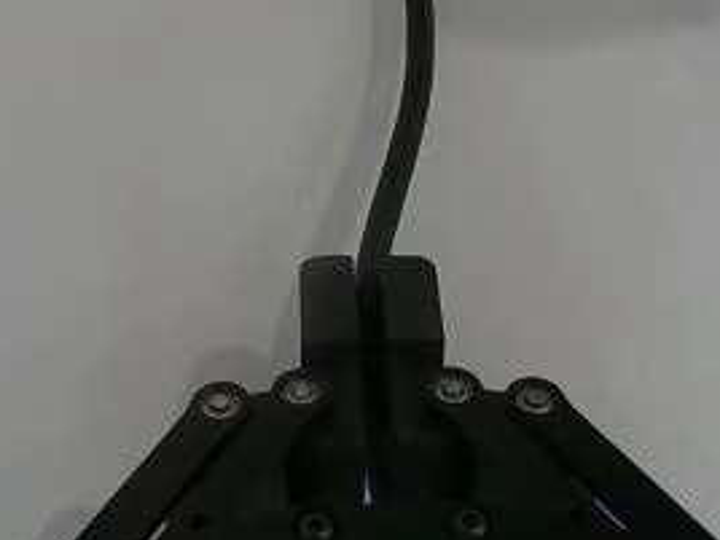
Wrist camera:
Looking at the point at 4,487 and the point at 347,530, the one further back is the point at 4,487.
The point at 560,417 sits 150 mm from the camera.
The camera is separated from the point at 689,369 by 191 mm.
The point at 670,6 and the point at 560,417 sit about 105 mm from each other.
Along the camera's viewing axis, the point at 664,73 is 211 mm out.
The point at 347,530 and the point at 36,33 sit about 144 mm from each other.
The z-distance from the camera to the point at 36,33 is 217 mm.
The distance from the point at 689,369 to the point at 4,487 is 125 mm.
